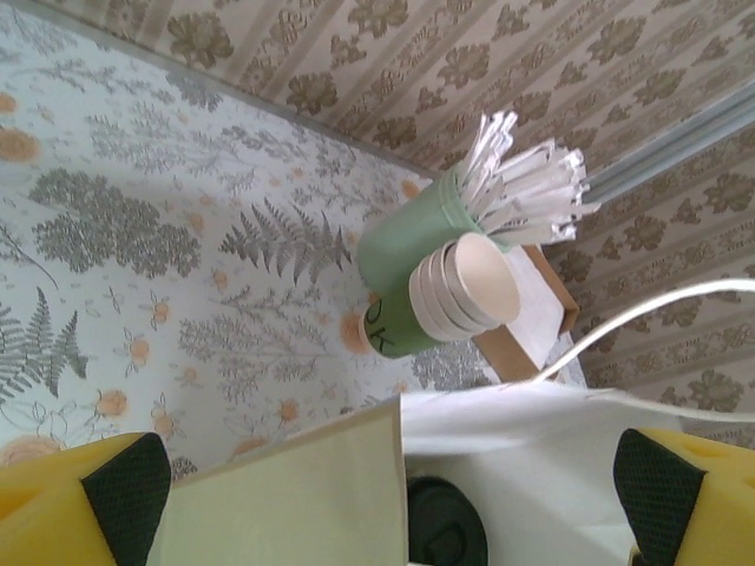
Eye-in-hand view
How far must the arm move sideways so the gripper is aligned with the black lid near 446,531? Just about 41 mm to the right.
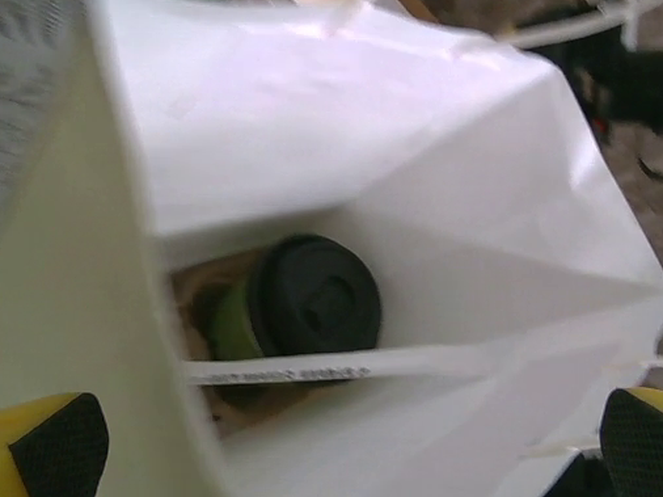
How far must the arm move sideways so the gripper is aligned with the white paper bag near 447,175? Just about 54 mm to the right.
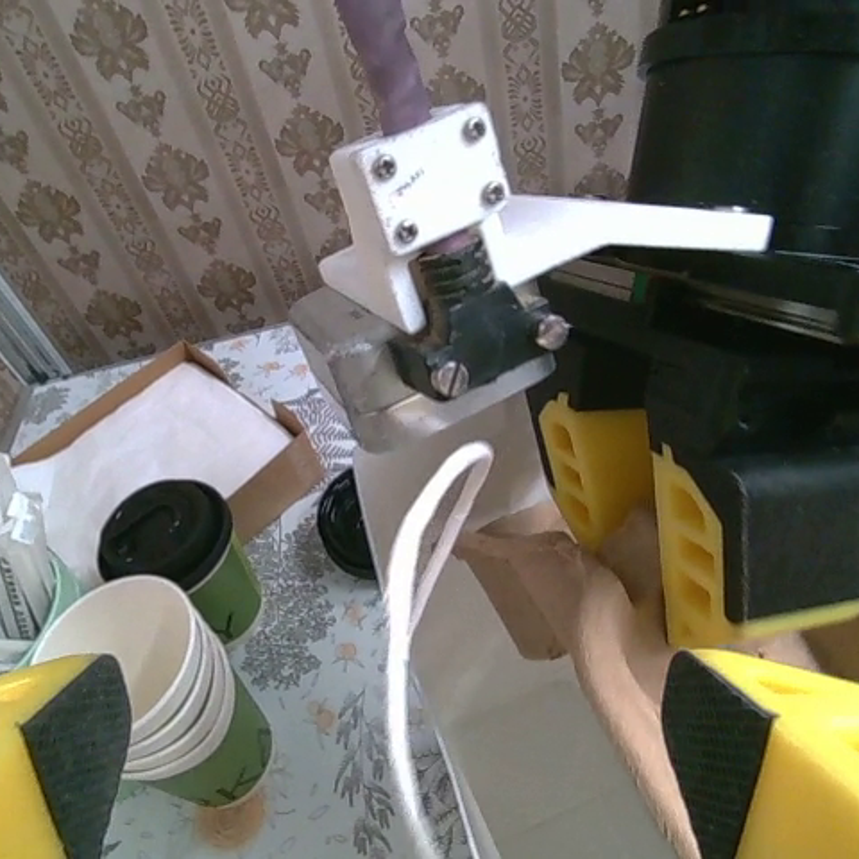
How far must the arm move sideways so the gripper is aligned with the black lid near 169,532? Just about 134 mm to the left.
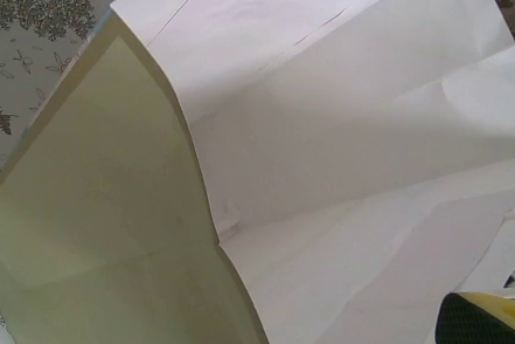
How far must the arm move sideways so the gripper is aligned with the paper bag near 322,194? Just about 84 mm to the right.
